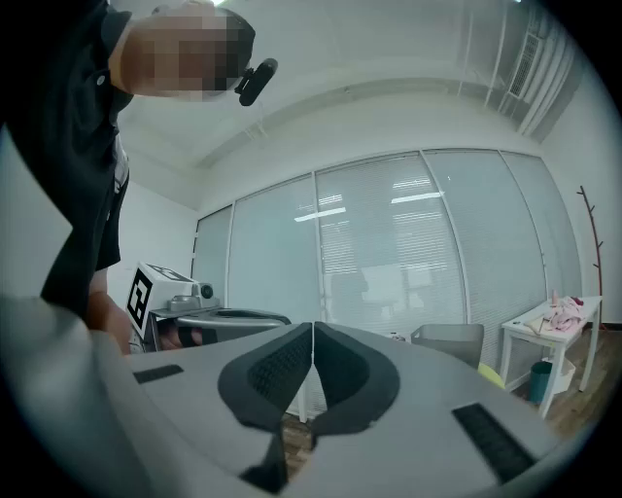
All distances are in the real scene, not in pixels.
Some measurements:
**distance from point (352, 185) to point (314, 259)?**
roughly 74.0 centimetres

**Please tell me the depth of point (347, 316) as seen from the camera.**
roughly 102.3 centimetres

**How far does point (352, 185) lie from the point of view of this shot?**
roughly 123.2 centimetres

**Depth-wise, which is further back, point (390, 305) or point (321, 228)?**
point (321, 228)

**How far is point (219, 296) from where the picture was taken?**
roughly 150.7 centimetres

**Estimate the distance that separates point (346, 280) and point (321, 228).**
roughly 48.6 centimetres

**Estimate, in the real 3D scene, the distance from point (219, 296) to point (390, 305).**
roughly 174.3 centimetres

